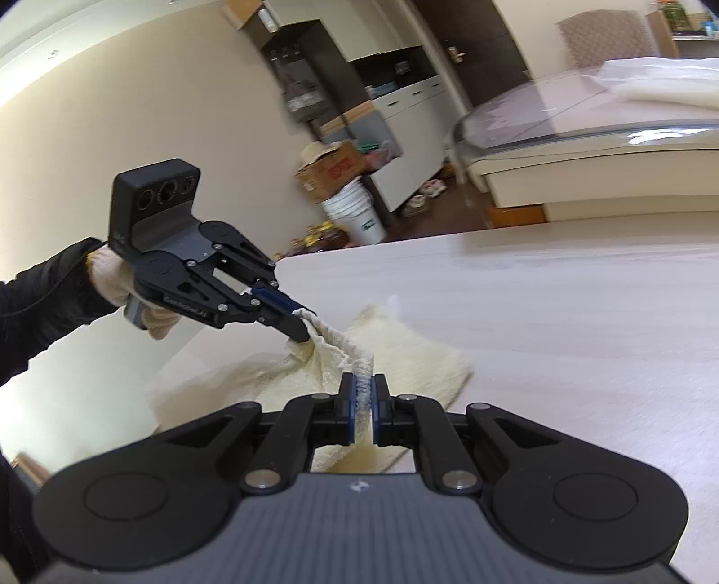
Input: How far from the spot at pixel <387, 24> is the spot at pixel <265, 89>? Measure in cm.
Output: 128.2 cm
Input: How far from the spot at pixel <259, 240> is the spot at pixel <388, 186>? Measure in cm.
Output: 95.4 cm
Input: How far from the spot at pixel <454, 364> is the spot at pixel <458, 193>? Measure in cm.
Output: 233.2 cm
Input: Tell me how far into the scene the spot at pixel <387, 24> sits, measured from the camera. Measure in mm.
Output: 2123 mm
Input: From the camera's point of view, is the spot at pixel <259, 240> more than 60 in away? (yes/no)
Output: yes
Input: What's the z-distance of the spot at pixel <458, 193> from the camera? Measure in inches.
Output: 89.7 in
